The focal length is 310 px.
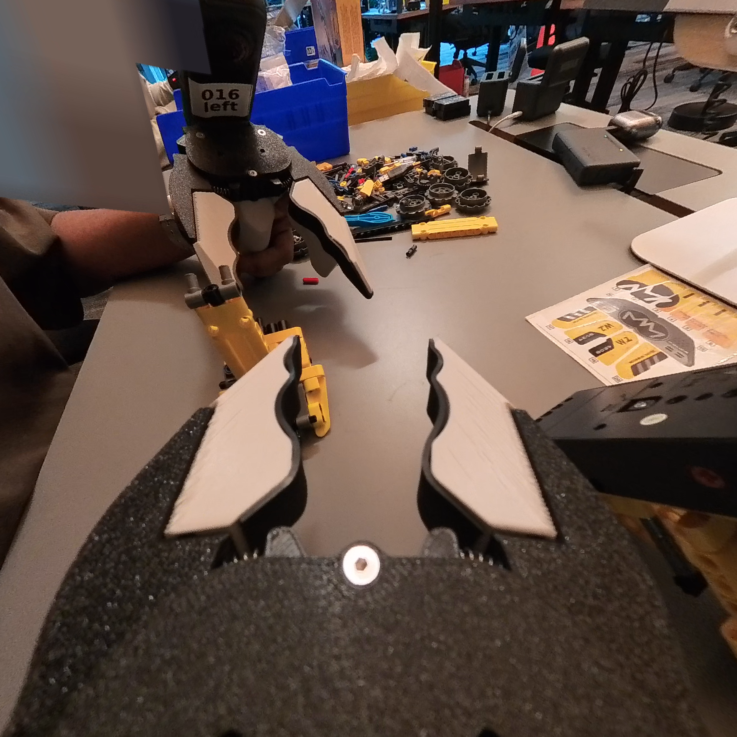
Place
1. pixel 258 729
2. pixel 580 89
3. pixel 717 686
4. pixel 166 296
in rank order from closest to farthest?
pixel 258 729 < pixel 717 686 < pixel 166 296 < pixel 580 89

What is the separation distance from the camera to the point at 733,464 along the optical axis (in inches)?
3.11

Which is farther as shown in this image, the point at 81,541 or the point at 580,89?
the point at 580,89

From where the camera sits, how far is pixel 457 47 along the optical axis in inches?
127.61

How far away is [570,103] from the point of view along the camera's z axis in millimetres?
1927

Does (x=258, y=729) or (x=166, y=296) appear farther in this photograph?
(x=166, y=296)

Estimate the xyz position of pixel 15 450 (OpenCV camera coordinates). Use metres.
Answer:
(-0.238, 0.055, 0.208)

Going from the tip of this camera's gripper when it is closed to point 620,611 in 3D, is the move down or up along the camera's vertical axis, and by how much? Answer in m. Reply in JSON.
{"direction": "down", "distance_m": 0.054}

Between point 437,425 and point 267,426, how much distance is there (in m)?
0.050

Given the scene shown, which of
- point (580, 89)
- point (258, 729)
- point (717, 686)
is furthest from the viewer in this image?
point (580, 89)

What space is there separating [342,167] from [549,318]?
0.402m

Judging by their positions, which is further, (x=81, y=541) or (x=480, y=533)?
(x=81, y=541)

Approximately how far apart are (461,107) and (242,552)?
2.497ft

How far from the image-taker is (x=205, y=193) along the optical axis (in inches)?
8.12

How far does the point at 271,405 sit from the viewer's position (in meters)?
0.092

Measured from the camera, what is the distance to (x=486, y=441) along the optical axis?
3.18 inches

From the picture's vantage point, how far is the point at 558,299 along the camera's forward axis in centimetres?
25.4

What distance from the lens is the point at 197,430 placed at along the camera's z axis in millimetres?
84

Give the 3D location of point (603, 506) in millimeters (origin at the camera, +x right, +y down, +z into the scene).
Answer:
(50, 29, 65)

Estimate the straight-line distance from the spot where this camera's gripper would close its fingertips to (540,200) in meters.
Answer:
0.337

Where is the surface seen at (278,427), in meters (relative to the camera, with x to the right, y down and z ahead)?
(-0.025, 0.016, 0.085)

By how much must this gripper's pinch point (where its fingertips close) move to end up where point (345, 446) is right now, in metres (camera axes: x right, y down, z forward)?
(-0.015, 0.064, 0.043)

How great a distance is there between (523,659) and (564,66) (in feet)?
2.339

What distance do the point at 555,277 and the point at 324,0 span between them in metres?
1.002

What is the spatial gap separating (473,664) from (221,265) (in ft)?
0.696

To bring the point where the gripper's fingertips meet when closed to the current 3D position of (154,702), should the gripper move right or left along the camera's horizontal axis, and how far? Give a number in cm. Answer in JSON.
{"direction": "left", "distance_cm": 2.7}

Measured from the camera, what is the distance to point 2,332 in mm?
226
